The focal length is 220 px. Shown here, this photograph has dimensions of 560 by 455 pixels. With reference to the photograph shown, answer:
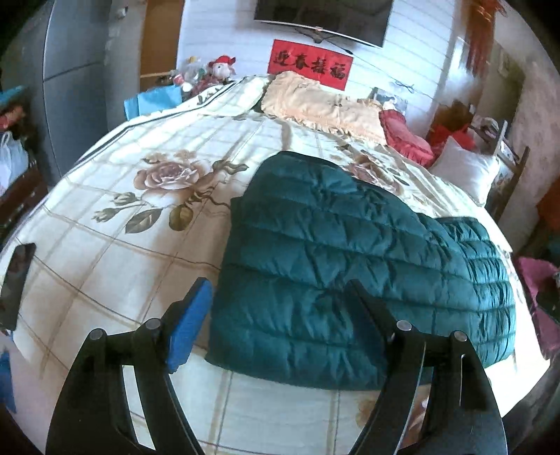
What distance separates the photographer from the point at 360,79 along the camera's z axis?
3.315 feet

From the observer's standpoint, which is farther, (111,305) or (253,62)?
(253,62)

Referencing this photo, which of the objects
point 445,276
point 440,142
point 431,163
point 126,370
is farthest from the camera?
point 440,142

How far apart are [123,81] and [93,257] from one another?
171.6 centimetres

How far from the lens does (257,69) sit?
1.049m

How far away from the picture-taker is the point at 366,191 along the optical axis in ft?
0.829

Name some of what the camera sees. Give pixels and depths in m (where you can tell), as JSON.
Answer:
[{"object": "grey fridge", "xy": [73, 87]}, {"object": "peach pillow", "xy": [315, 105], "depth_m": 0.926}, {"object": "red cushion", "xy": [406, 136], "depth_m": 0.918}, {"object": "cream floral bedspread", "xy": [122, 245], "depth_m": 0.244}, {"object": "white pillow", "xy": [465, 168]}, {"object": "dark phone", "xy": [17, 283]}]

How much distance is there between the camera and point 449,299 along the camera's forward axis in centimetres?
15.6

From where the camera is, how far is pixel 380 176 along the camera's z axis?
526mm

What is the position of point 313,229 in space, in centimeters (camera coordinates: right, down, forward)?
(3.3, 0.0, 19.5)

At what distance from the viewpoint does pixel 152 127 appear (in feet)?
1.628

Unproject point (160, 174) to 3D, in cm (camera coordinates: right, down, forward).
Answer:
(-23.1, -10.8, 37.5)

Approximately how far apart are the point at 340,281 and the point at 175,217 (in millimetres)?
250

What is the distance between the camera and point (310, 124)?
0.938m

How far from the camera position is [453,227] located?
27.1 cm

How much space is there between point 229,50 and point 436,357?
4.946ft

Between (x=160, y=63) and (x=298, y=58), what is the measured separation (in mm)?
948
